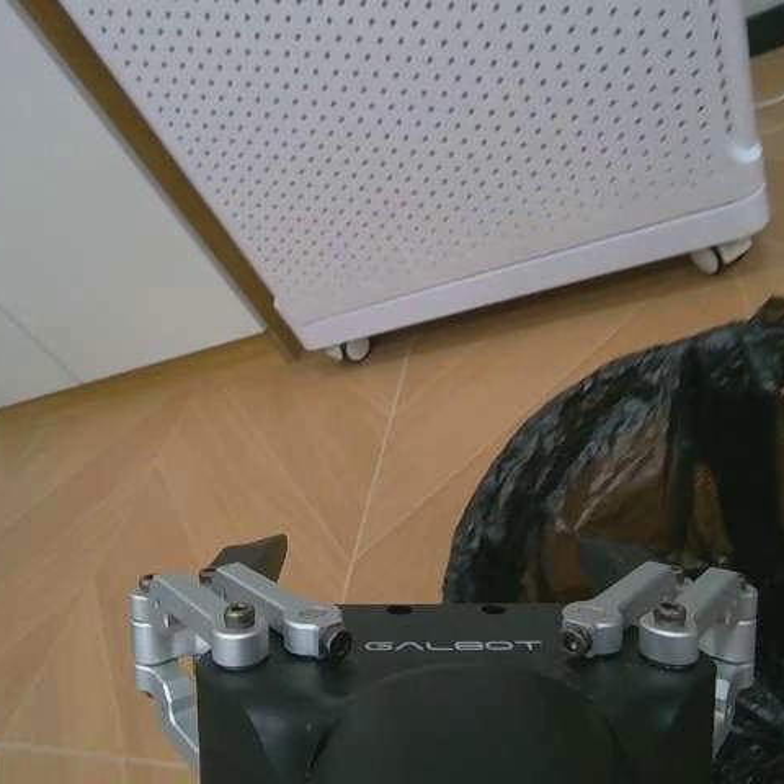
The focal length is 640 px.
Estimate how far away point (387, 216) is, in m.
0.726
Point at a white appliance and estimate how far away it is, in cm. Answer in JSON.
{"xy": [430, 147], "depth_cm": 65.3}
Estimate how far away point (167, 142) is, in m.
0.711
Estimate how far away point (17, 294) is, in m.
1.014
